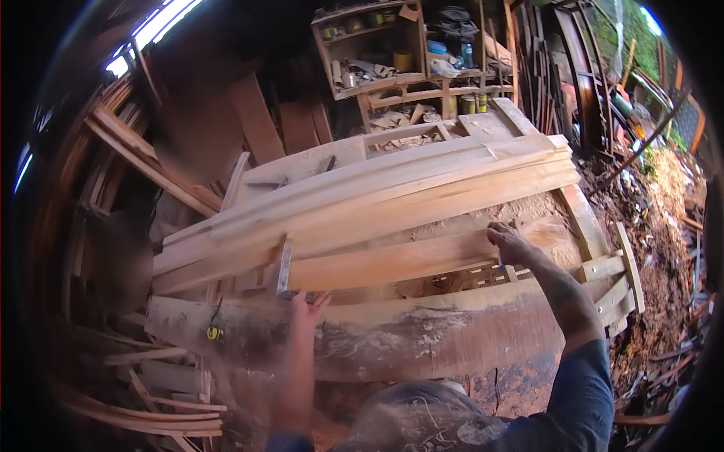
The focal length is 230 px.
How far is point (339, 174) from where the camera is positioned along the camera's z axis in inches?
27.51

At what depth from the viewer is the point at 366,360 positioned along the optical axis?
1.756ft

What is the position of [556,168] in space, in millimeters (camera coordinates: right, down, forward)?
(714, -247, 640)

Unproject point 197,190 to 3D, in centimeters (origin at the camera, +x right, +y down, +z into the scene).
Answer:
(-176.9, -44.4, 188.7)

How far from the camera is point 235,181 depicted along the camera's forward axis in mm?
1109

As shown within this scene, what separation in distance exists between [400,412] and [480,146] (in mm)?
731

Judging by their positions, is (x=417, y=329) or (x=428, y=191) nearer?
(x=417, y=329)

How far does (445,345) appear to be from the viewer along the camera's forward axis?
519mm

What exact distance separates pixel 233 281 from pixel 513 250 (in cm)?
100.9

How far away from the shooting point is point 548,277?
0.366 m

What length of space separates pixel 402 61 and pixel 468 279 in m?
1.532

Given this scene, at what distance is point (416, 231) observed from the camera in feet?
2.452

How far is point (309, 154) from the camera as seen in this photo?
1.103m

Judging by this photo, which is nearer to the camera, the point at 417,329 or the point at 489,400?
the point at 417,329

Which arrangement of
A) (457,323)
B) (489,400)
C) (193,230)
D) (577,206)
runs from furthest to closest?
(489,400) > (193,230) > (577,206) > (457,323)

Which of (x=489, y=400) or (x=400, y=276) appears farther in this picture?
(x=489, y=400)

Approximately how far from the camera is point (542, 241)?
523mm

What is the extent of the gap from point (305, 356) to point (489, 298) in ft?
1.587

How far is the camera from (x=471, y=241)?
0.583 metres

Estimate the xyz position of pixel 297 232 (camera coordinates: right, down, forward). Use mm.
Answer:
(-228, -3, 721)

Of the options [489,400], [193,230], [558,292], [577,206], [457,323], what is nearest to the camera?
[558,292]

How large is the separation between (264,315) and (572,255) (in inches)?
41.39

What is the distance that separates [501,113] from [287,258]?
119.0 centimetres
